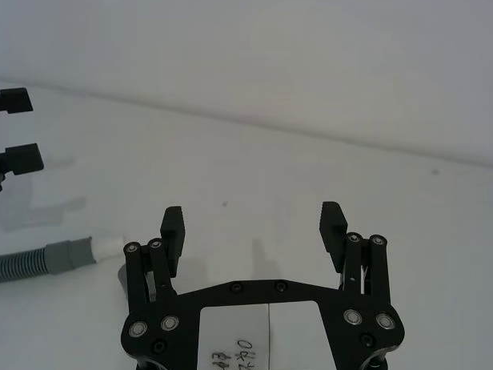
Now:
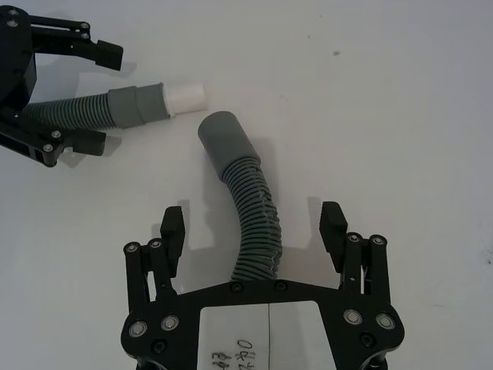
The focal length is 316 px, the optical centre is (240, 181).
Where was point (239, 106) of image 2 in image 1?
hidden
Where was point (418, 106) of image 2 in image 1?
[275, 248]
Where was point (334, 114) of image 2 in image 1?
[219, 256]
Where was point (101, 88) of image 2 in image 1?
[38, 236]
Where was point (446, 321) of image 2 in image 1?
out of view
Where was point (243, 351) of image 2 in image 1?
on the gripper
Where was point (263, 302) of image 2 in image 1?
on the gripper
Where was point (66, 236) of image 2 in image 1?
out of view
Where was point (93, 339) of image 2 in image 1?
out of view
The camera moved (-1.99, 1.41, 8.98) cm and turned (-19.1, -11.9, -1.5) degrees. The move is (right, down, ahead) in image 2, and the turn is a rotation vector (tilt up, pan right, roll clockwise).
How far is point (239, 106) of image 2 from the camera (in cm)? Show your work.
Same point in image 1: hidden, so can't triangulate
Depth: about 21.7 cm
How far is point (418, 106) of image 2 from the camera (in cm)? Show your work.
Same point in image 1: (275, 248)
Lens distortion: small
With the camera's turn undone = (275, 248) rotated by (19.1, 11.9, 1.5) degrees = (343, 144)
Parallax in x = 343 - 418 = -75 px
Pixels from centre = 343 - 240 = 103 px
Depth = (focal length * move right - pixels from centre * move ahead) / parallax = (316 * (-1.99) - 103 * 8.98) / (-75) = (-628.84 - 924.94) / (-75) = -1553.78 / (-75) = 20.7 cm
